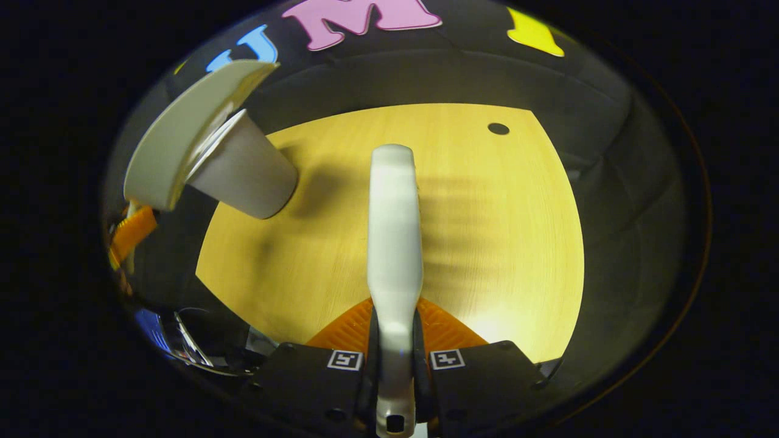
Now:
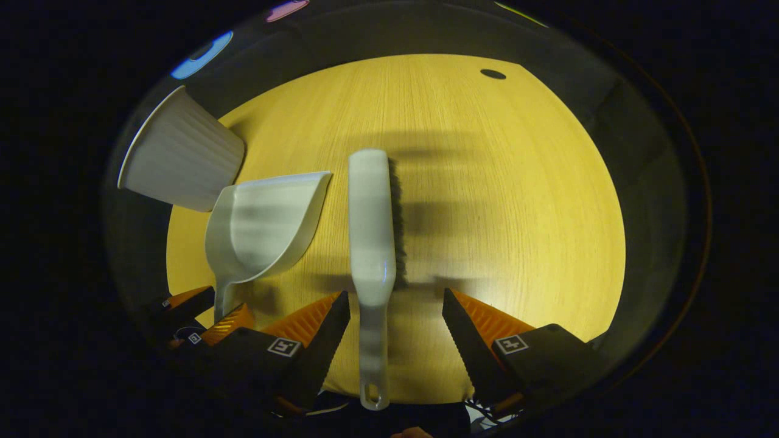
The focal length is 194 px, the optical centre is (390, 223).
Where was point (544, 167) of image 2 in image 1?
[527, 208]
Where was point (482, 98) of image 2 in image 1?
[492, 154]
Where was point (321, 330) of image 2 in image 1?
on the gripper
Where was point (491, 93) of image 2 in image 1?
[494, 147]
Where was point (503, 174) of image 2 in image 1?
[494, 212]
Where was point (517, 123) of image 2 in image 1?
[514, 174]
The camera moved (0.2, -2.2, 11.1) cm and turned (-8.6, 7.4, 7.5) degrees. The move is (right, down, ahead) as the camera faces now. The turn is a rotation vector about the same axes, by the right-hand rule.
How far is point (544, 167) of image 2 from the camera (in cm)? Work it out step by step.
Same point in image 1: (527, 208)
Lens distortion: too large to triangulate
Depth ≈ 16.5 cm
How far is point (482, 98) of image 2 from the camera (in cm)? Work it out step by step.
Same point in image 1: (492, 154)
Lens distortion: too large to triangulate
Depth ≈ 19.3 cm
